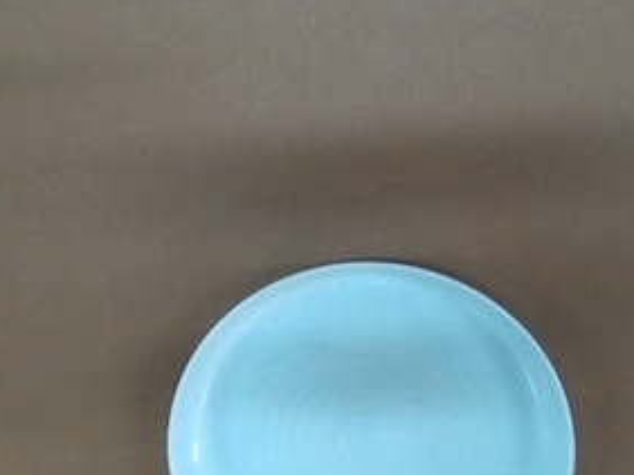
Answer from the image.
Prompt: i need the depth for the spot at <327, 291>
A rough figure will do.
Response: Along the camera's viewing axis, the spot at <327, 291> is 15 inches out.

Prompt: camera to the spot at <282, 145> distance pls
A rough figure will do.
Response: The spot at <282, 145> appears at a camera distance of 15 inches.

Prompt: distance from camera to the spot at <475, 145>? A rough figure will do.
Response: From the viewpoint of this photo, the spot at <475, 145> is 15 inches away.

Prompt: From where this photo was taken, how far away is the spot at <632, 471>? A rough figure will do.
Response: The spot at <632, 471> is at a depth of 16 inches.

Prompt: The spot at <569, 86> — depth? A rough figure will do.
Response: The spot at <569, 86> has a depth from the camera of 14 inches.

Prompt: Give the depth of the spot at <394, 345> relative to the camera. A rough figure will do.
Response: The distance from the camera to the spot at <394, 345> is 15 inches.

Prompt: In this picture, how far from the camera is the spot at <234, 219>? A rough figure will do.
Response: Seen from the camera, the spot at <234, 219> lies at a depth of 15 inches.

